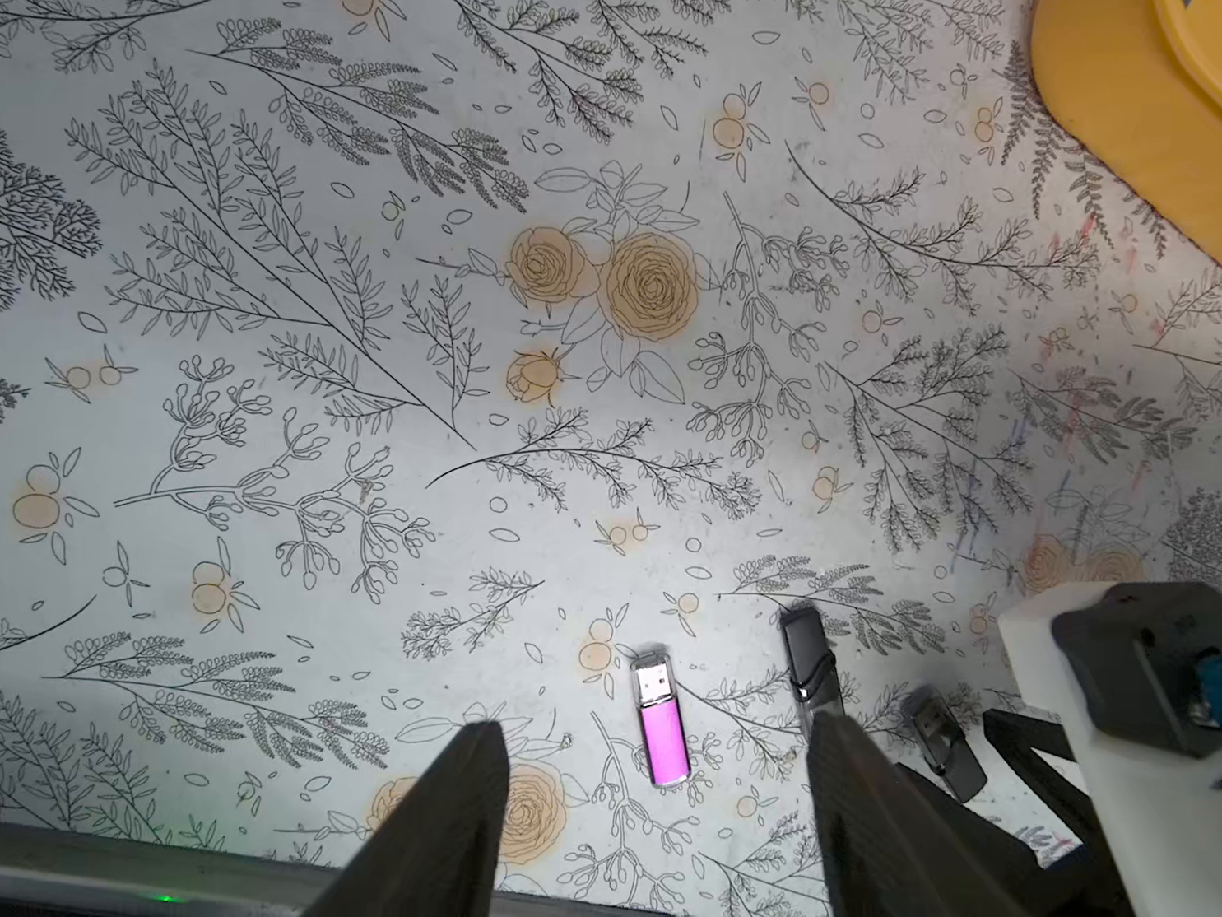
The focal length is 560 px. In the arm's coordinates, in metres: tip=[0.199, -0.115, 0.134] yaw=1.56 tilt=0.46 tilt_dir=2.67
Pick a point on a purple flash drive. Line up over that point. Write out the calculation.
Purple flash drive: at (658, 702)
Going straight down, the gripper lands at: (575, 543)
Offset right in the picture ≈ 0.031 m
Offset up in the picture ≈ -0.059 m
Picture right, in the arm's axes = (cos(yaw), sin(yaw)) = (cos(1.56), sin(1.56)) = (0.011, 1.000)
Picture up, in the arm's axes = (-sin(yaw), cos(yaw)) = (-1.000, 0.011)
Move = offset right · picture right + offset up · picture up = 0.031 · (0.011, 1.000) + (-0.059) · (-1.000, 0.011) = (0.059, 0.030) m
New position = tip + move = (0.199, -0.115) + (0.059, 0.030) = (0.258, -0.085) m
Distance to move = √(0.059² + 0.030²) = 0.066 m
Lined up before moving (within 0.02 m)? 0.066 ≥ 0.02, so no
